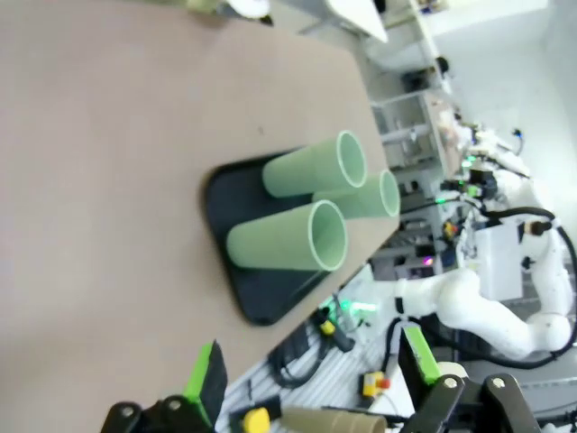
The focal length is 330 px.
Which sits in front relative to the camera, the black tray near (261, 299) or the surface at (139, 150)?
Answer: The nearer one is the surface at (139, 150).
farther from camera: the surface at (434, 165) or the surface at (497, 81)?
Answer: Probably the surface at (497, 81).
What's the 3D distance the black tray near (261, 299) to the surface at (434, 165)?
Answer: 2.16 meters
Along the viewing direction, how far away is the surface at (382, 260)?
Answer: It's about 2.83 meters away.
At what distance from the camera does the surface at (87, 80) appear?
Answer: Roughly 0.33 meters.
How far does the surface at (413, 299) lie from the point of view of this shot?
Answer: The depth is 0.89 meters.
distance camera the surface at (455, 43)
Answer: The camera is 3.22 meters from the surface at (455, 43).
